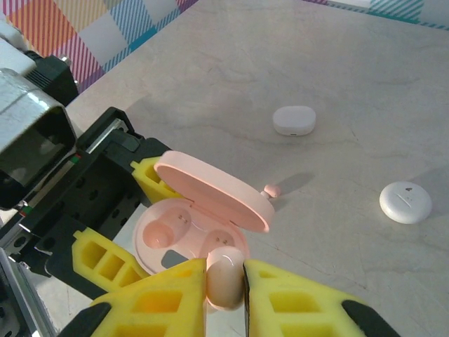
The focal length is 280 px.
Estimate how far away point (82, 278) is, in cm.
12.6
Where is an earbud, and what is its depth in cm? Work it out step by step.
Position in the image: (225, 283)
Edge pixels: (224, 310), (225, 246)
Span in pixels = √((225 − 224)² + (310 − 246)²) = 64 px
Real span ≈ 2.0 cm
Depth = focal length × real span / span in pixels = 280 × 2.0 / 64 = 8.8 cm
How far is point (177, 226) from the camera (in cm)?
13.6
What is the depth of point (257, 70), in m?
0.50
